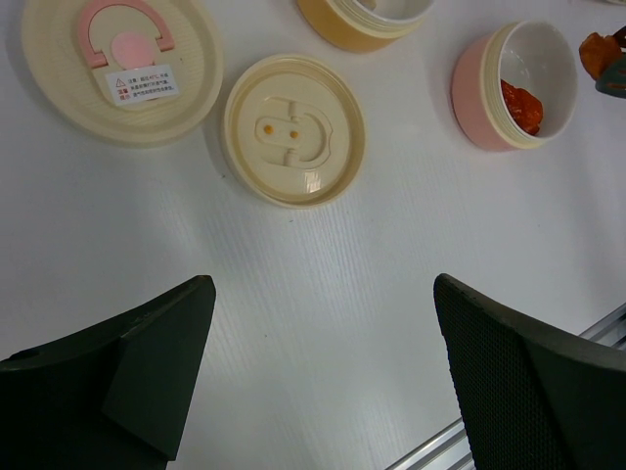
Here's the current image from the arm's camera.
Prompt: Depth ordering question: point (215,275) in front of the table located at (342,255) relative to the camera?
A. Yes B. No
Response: A

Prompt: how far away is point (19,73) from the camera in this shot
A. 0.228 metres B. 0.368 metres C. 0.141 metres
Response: A

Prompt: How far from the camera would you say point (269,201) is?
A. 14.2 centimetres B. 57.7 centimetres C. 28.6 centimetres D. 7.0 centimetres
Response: C

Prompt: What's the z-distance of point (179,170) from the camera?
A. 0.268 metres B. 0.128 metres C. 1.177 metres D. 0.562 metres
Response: A

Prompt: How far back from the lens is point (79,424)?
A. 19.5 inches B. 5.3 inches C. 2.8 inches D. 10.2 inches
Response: C

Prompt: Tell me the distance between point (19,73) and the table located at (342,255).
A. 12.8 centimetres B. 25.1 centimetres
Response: B

